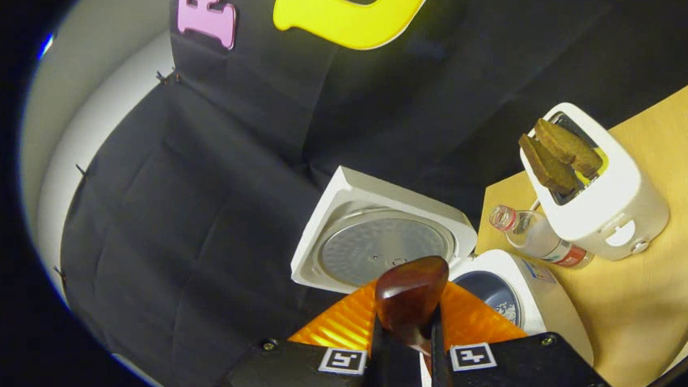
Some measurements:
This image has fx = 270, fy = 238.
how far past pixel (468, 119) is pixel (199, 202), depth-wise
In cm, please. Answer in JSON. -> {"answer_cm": 28.6}
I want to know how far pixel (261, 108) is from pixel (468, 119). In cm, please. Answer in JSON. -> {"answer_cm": 59.6}
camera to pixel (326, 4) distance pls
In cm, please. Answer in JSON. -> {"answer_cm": 39.1}
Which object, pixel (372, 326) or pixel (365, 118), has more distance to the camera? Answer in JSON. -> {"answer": "pixel (365, 118)"}
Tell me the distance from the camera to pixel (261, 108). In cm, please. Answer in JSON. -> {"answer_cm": 74.8}
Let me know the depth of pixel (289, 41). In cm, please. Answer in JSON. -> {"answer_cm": 51.9}
